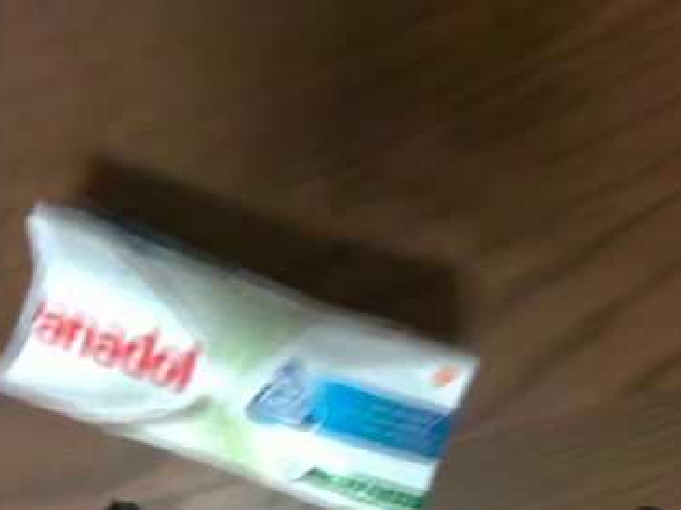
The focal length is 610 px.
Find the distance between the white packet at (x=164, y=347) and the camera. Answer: Around 0.148 meters.
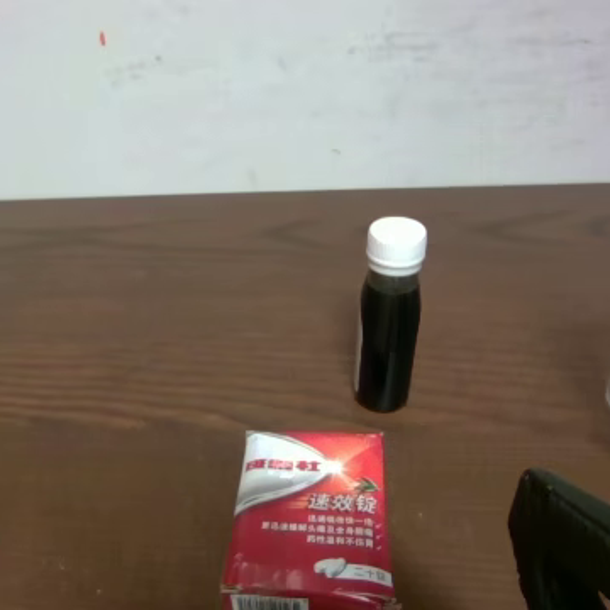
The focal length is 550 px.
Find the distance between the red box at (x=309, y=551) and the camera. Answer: Around 0.197 meters.
